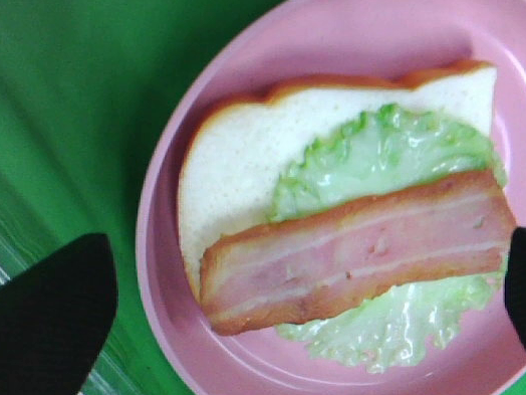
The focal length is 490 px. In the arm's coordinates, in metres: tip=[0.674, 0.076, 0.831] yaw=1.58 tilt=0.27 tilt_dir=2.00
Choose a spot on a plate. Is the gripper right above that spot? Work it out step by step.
Plate: pixel (390, 20)
Where the gripper would land: (261, 171)
Offset right in the picture ≈ 0.055 m
Offset up in the picture ≈ 0.057 m
Picture right, in the arm's axes = (cos(yaw), sin(yaw)) = (cos(1.58), sin(1.58)) = (-0.009, 1.000)
Picture up, in the arm's axes = (-sin(yaw), cos(yaw)) = (-1.000, -0.009)
Move = offset right × picture right + offset up × picture up = 0.055 × (-0.009, 1.000) + 0.057 × (-1.000, -0.009) = (-0.057, 0.054) m
Target = tip + move = (0.674, 0.076) + (-0.057, 0.054) = (0.617, 0.130) m
Length of the move = √((-0.057)² + 0.054²) = 0.079 m
Lined up (within 0.02 m)? 0.079 ≥ 0.02, so no
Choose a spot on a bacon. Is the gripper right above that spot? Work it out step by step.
Bacon: pixel (297, 271)
Where the gripper would land: (261, 171)
Offset right in the picture ≈ 0.014 m
Offset up in the picture ≈ -0.040 m
Picture right, in the arm's axes = (cos(yaw), sin(yaw)) = (cos(1.58), sin(1.58)) = (-0.009, 1.000)
Picture up, in the arm's axes = (-sin(yaw), cos(yaw)) = (-1.000, -0.009)
Move = offset right × picture right + offset up × picture up = 0.014 × (-0.009, 1.000) + (-0.040) × (-1.000, -0.009) = (0.040, 0.014) m
Target = tip + move = (0.674, 0.076) + (0.040, 0.014) = (0.714, 0.090) m
Length of the move = √(0.040² + 0.014²) = 0.042 m
Lined up (within 0.02 m)? 0.042 ≥ 0.02, so no
